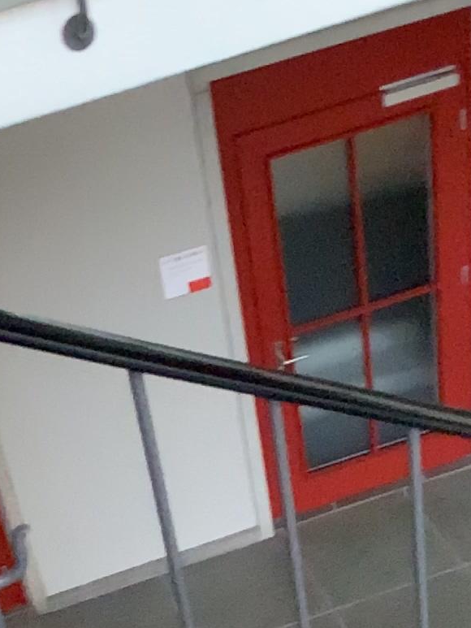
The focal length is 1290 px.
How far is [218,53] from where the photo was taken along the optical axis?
75.8 inches

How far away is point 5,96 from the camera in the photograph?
1.82 m

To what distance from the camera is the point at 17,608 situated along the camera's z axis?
1422mm

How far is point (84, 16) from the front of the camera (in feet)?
5.93
